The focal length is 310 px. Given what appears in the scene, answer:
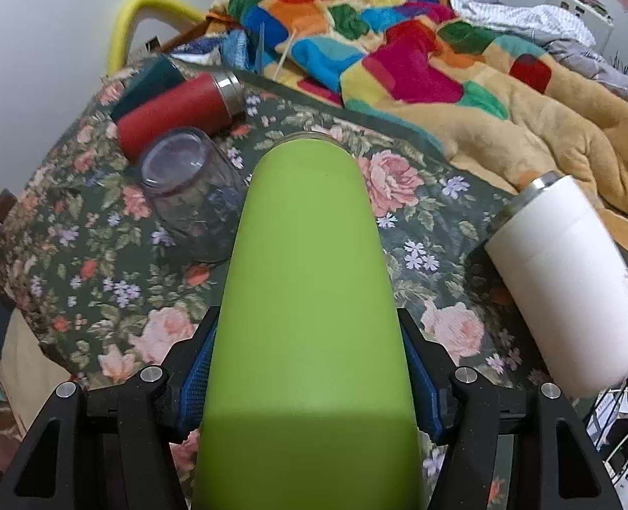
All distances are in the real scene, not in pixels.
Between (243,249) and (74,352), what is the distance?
9.24 inches

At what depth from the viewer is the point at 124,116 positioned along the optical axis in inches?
9.22

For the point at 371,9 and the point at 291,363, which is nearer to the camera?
the point at 291,363

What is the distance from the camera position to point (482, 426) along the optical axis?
0.185 feet

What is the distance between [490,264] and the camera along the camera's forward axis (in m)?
0.208

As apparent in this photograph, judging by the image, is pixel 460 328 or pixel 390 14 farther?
pixel 390 14

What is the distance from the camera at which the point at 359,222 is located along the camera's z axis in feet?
0.347

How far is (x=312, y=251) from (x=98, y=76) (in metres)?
1.370

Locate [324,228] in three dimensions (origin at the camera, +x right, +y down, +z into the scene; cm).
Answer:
(0.3, -0.8, 9.7)

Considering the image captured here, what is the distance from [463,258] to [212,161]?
0.186 meters

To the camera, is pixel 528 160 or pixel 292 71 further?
pixel 292 71

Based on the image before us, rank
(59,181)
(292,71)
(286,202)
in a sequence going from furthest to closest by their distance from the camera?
(292,71) → (59,181) → (286,202)

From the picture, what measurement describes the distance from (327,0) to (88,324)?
0.705m

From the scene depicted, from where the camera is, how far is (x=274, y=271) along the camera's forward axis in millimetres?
91

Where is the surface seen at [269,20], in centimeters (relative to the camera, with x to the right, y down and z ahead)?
(-8.2, -44.7, 46.0)

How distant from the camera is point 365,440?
0.061 meters

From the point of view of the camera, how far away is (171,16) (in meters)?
0.968

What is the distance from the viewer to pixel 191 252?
0.217m

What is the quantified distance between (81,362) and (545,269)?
0.353 meters

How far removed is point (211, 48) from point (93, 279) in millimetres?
602

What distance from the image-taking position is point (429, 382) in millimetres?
75

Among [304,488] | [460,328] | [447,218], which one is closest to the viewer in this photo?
[304,488]

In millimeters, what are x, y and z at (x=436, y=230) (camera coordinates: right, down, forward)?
(93, -18, 222)
